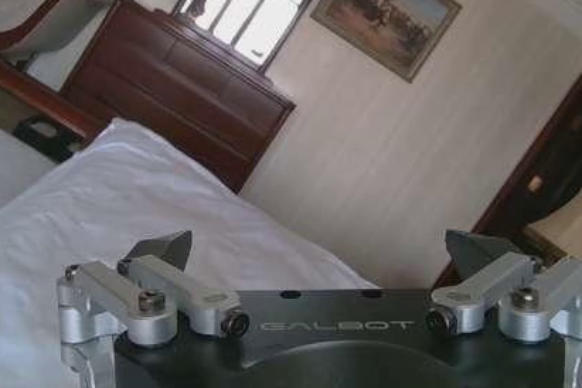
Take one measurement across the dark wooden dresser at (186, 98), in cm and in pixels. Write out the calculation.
Actual size ≈ 110.6 cm
Edges: (92, 42), (266, 145)
Size in the image = sqrt((266 - 92)^2 + (145 - 42)^2) = 202 px
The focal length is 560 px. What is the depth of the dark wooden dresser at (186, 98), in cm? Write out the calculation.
Distance = focal length * actual size / size in the image = 560 * 110.6 / 202 = 306.6 cm
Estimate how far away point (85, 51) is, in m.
3.031
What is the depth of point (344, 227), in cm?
373.0
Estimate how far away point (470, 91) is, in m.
3.684
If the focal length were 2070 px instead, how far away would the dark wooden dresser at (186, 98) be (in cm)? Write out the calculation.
Distance = focal length * actual size / size in the image = 2070 * 110.6 / 202 = 1133.4 cm
